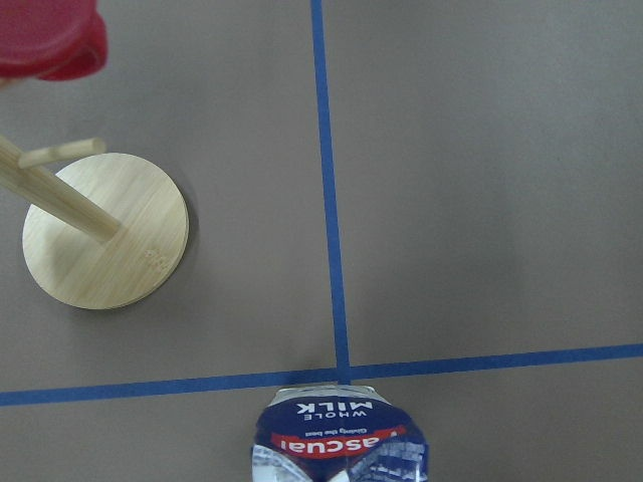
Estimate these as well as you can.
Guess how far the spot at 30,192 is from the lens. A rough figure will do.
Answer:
Looks like 10 inches.
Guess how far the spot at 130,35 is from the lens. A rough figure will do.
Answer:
Looks like 17 inches.
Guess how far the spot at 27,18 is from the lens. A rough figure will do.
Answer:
Looks like 5 inches.
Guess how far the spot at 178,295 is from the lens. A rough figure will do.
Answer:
Looks like 15 inches.
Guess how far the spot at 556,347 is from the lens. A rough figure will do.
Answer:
Looks like 15 inches.
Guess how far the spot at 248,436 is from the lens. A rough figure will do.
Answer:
Looks like 14 inches.
